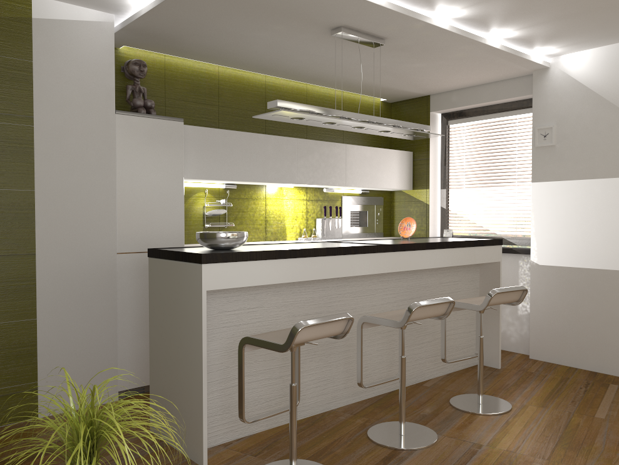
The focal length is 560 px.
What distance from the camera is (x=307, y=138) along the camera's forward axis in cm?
573

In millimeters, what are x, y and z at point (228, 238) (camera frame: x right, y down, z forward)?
(-469, 35, 3228)

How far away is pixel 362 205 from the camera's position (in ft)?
20.5

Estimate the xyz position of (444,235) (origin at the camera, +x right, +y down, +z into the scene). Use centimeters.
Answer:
(147, 3, 603)

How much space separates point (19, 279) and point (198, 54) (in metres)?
2.26

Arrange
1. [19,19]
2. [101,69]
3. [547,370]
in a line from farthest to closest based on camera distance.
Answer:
[547,370], [101,69], [19,19]

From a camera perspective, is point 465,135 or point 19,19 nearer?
point 19,19

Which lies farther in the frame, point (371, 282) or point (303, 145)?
point (303, 145)

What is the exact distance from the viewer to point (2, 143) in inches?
138

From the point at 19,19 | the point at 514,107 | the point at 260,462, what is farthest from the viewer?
the point at 514,107

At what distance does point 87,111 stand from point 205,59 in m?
1.30

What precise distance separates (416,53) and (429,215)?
2.11 metres

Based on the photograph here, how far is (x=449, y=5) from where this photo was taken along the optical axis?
376 cm

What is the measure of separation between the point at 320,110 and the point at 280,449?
2.18m

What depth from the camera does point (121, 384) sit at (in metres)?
4.03

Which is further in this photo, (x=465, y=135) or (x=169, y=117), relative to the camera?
(x=465, y=135)

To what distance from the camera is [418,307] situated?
9.98 ft

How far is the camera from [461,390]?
4231 mm

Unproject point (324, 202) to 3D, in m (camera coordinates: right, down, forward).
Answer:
(0.16, -0.32, 5.90)

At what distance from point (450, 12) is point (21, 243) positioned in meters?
3.28

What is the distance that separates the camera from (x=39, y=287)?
3.65 m

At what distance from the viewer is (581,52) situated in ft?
15.7

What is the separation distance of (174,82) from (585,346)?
421 centimetres
